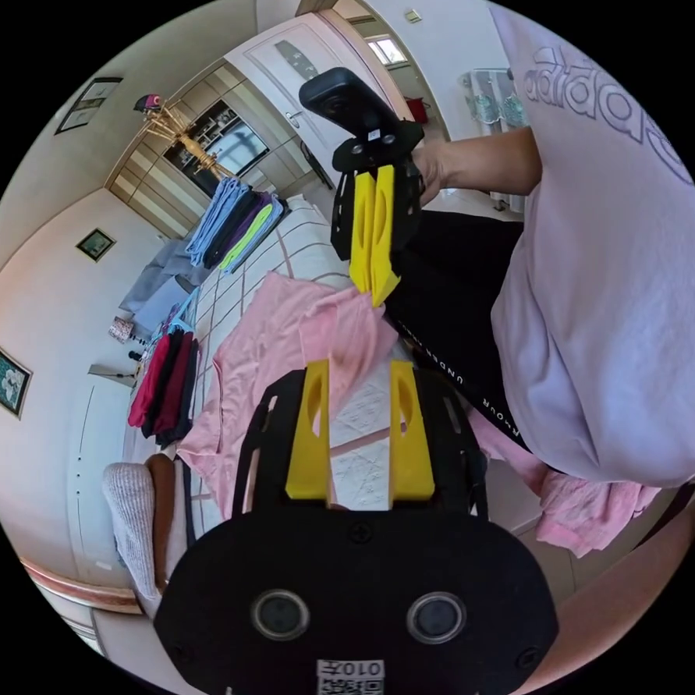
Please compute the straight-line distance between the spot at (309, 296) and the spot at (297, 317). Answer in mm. 71
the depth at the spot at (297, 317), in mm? 585
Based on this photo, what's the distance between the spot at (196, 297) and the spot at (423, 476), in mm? 1773
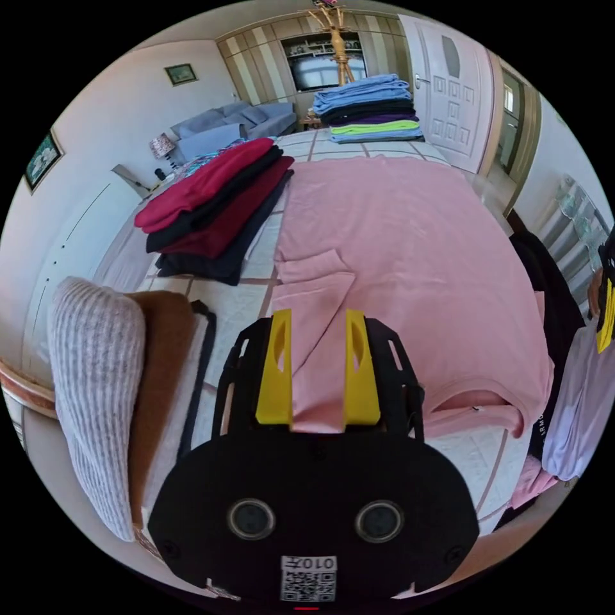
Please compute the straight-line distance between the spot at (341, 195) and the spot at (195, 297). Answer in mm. 492
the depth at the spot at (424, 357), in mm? 253
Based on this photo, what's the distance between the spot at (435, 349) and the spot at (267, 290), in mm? 340
